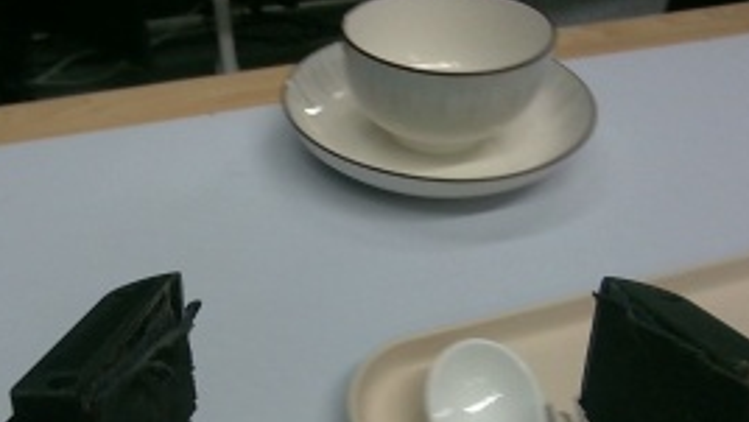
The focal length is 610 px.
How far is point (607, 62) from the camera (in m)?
0.45
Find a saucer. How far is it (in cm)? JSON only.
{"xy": [524, 152], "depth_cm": 35.1}
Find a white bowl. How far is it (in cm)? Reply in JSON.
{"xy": [448, 48], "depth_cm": 37.0}
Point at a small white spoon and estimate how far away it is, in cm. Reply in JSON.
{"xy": [487, 406], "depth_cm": 22.6}
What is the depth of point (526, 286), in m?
0.29
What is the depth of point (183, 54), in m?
1.91
